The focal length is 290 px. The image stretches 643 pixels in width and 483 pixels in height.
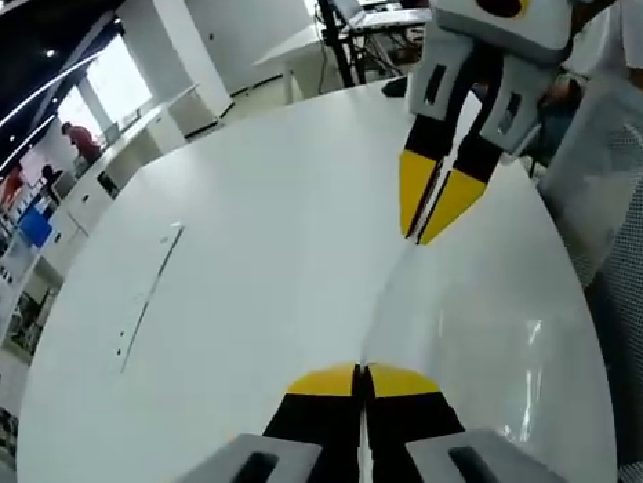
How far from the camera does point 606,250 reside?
185mm

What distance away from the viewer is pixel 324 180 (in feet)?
1.475

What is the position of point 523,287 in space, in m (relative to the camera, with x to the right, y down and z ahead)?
(0.185, 0.046, 0.221)

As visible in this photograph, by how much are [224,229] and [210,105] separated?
13.906ft

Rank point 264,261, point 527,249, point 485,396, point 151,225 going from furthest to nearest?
point 151,225
point 264,261
point 527,249
point 485,396

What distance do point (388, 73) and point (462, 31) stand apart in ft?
6.883

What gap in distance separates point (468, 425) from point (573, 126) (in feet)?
1.045

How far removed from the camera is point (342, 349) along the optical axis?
0.259m

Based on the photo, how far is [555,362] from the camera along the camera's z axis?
166 millimetres

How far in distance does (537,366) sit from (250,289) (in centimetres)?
32.0

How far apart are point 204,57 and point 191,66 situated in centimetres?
41.5

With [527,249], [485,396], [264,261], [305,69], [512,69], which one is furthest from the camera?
[305,69]

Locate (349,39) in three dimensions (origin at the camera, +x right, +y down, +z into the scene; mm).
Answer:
(63, -567, 676)

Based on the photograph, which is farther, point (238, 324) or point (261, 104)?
point (261, 104)

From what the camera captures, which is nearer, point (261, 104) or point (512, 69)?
point (512, 69)

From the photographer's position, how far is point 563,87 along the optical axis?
0.463 meters

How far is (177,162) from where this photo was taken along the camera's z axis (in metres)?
0.861

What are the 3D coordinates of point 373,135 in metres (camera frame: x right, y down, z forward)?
(0.090, -0.189, 0.492)

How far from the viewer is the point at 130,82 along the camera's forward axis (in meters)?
3.746

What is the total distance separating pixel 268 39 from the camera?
3.939 m

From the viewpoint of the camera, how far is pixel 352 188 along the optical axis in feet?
1.344

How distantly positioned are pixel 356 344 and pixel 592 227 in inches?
10.79

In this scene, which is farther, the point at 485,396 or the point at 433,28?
the point at 485,396
